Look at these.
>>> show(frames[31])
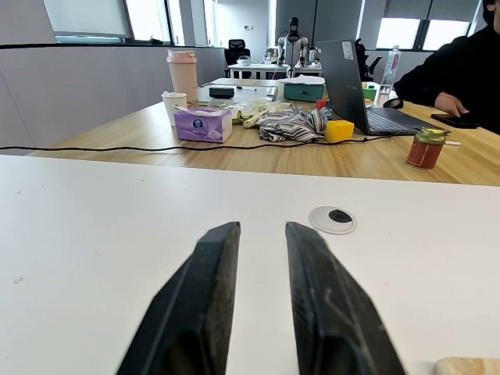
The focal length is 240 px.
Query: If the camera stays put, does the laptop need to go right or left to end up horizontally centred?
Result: left
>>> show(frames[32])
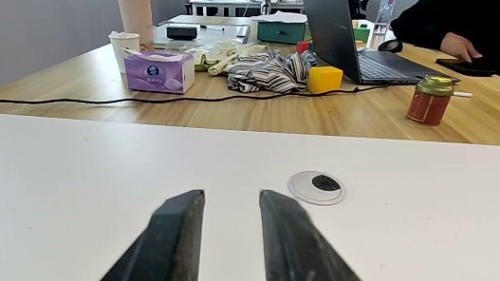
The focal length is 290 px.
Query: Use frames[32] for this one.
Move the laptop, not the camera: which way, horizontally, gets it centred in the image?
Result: left
